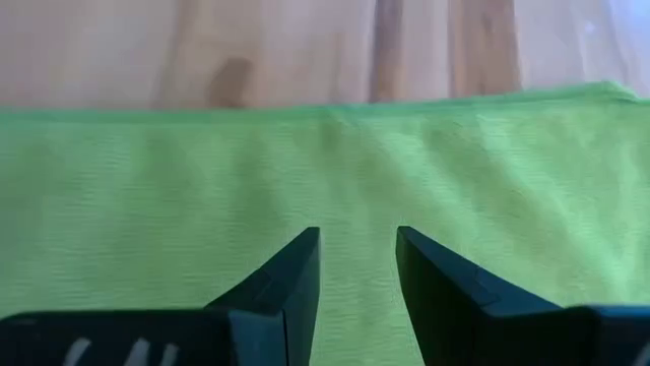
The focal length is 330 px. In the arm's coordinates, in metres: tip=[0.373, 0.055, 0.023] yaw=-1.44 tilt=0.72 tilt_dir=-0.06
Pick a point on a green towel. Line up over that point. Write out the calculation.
Green towel: pixel (156, 198)
Where the gripper would land: (341, 253)
Offset right in the picture ≈ -0.076 m
Offset up in the picture ≈ 0.019 m
Picture right, in the arm's axes = (cos(yaw), sin(yaw)) = (cos(-1.44), sin(-1.44)) = (0.130, -0.991)
Picture up, in the arm's axes = (-sin(yaw), cos(yaw)) = (0.991, 0.130)
Move = offset right × picture right + offset up × picture up = -0.076 × (0.130, -0.991) + 0.019 × (0.991, 0.130) = (0.009, 0.078) m
Goal = tip + move = (0.373, 0.055) + (0.009, 0.078) = (0.382, 0.133) m
Length of the move = √(0.009² + 0.078²) = 0.079 m
Lined up before the move (within 0.02 m)? 0.079 ≥ 0.02, so no
